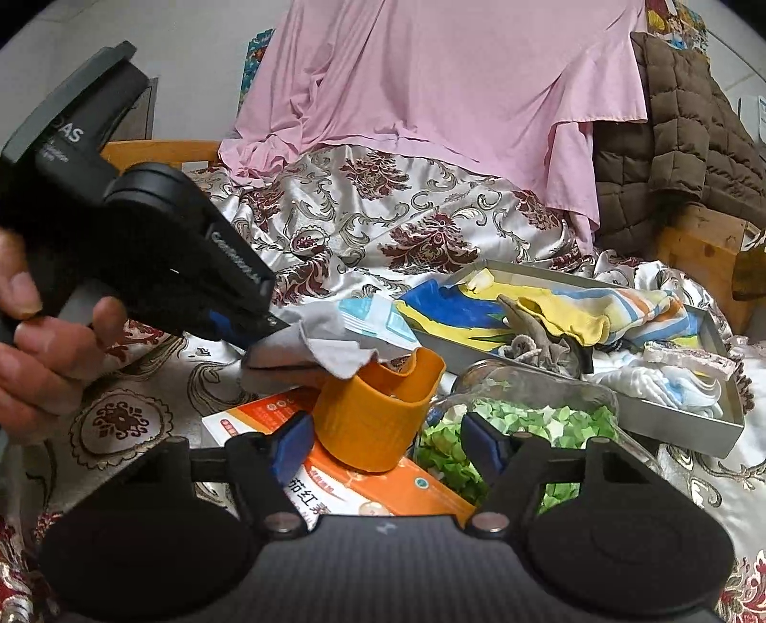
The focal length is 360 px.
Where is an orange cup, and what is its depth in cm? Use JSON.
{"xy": [378, 412], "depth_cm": 14.5}
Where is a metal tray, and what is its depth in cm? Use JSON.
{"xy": [670, 432], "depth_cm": 20.2}
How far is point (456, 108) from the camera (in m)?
0.899
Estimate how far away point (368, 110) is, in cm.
95.0
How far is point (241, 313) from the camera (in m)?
0.145
